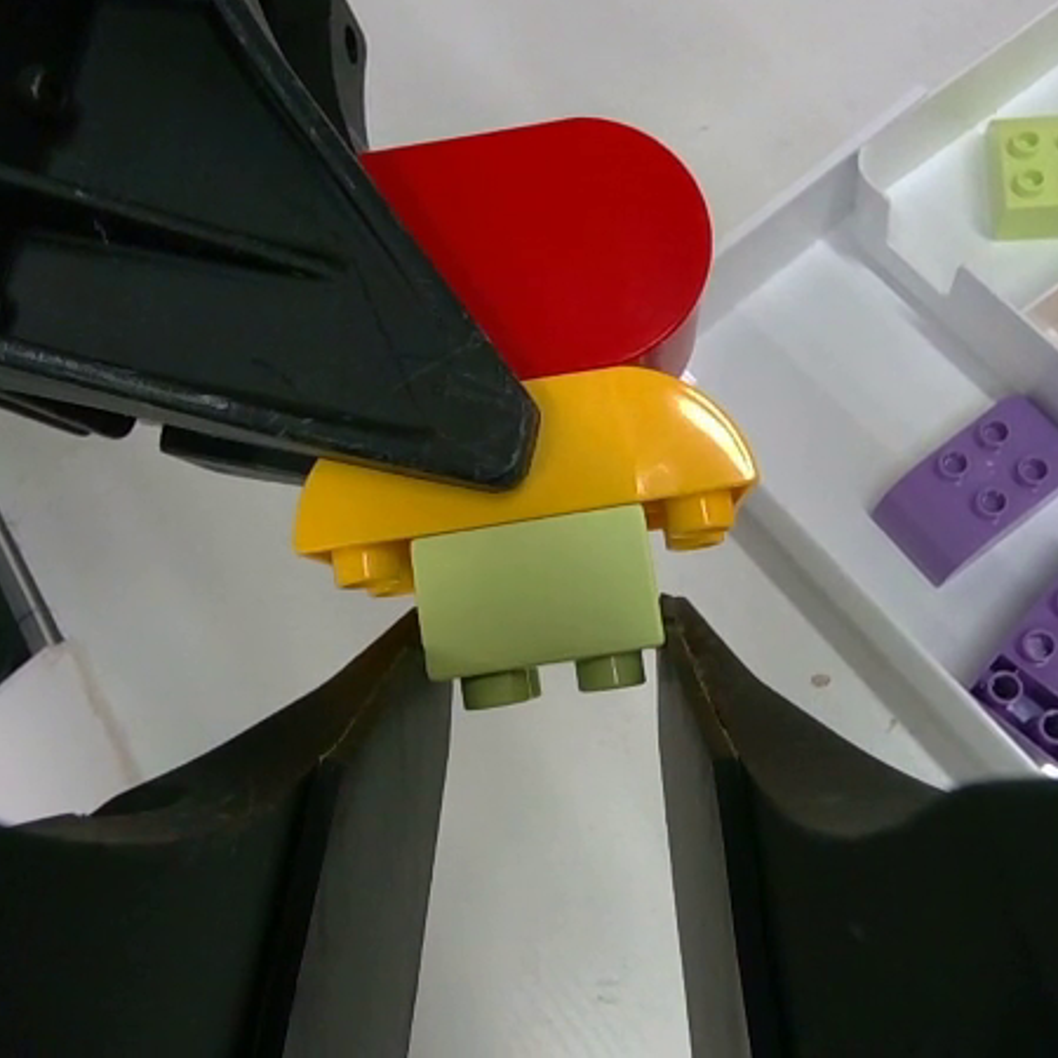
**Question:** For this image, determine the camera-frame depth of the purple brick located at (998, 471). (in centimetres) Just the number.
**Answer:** 28.0

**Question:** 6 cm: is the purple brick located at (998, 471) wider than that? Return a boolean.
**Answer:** False

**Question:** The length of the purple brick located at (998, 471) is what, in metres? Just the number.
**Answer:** 0.060

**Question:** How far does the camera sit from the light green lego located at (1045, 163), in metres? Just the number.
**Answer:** 0.310

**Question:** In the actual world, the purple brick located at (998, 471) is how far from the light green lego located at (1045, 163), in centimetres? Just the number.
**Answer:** 11.3

